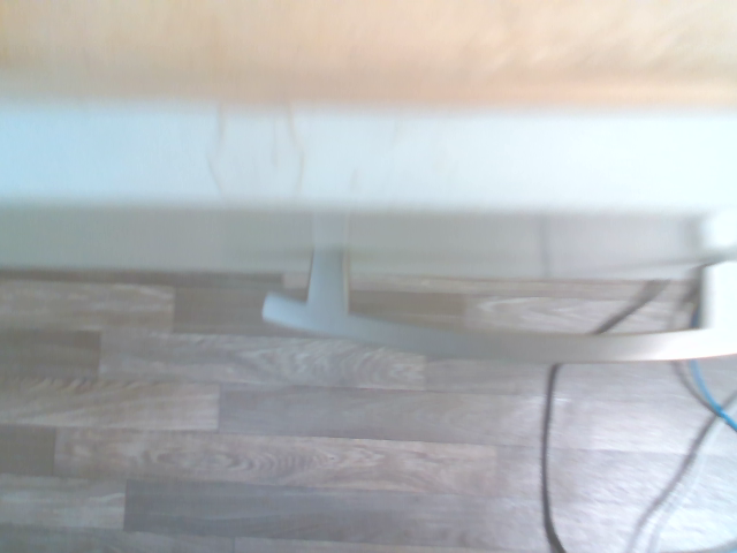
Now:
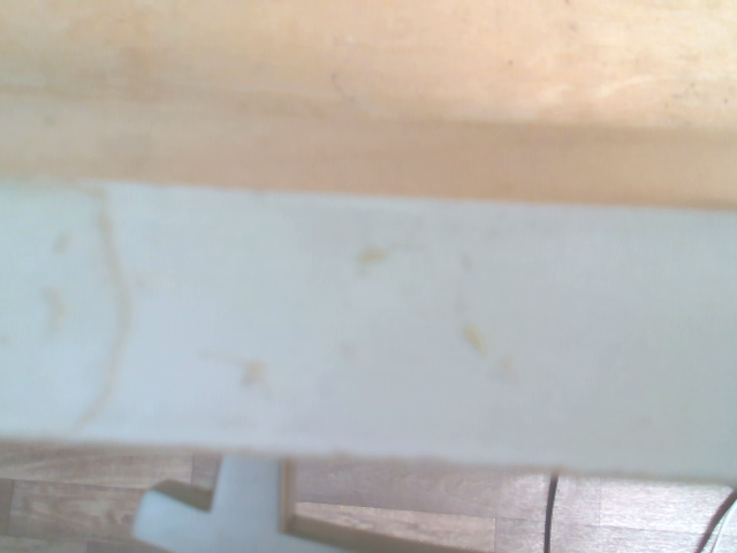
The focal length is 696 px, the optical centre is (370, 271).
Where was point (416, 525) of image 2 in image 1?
[424, 454]
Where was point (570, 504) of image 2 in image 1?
[564, 430]
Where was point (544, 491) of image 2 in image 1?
[539, 420]
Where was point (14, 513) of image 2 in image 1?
[57, 456]
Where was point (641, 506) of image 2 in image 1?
[629, 430]
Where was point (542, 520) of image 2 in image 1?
[539, 446]
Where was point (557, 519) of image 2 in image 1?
[553, 444]
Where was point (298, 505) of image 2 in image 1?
[317, 440]
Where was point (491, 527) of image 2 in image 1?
[492, 453]
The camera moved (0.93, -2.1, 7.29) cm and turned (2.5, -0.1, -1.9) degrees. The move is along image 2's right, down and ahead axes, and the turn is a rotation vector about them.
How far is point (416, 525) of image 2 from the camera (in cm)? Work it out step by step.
In image 1: (424, 454)
Lens distortion: small
Corrected for the turn = (424, 454) rotated by (-2.5, 0.1, 1.9) degrees = (419, 489)
Shift in y = 489 − 525 = -36 px
Pixels from centre = 489 − 271 = 218 px
Depth = (focal length × move down − pixels from centre × move ahead) ÷ shift = (696 × (-2.1) − 218 × 7.29) ÷ (-36) = (-1461.6 − 1589.22) ÷ (-36) = -3050.82 ÷ (-36) = 84.7 cm
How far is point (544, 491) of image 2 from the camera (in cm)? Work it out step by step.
In image 1: (539, 420)
Lens distortion: small
Corrected for the turn = (539, 420) rotated by (-2.5, 0.1, 1.9) degrees = (536, 458)
Shift in y = 458 − 491 = -33 px
Pixels from centre = 458 − 271 = 187 px
Depth = (focal length × move down − pixels from centre × move ahead) ÷ shift = (696 × (-2.1) − 187 × 7.29) ÷ (-33) = (-1461.6 − 1363.23) ÷ (-33) = -2824.83 ÷ (-33) = 85.6 cm
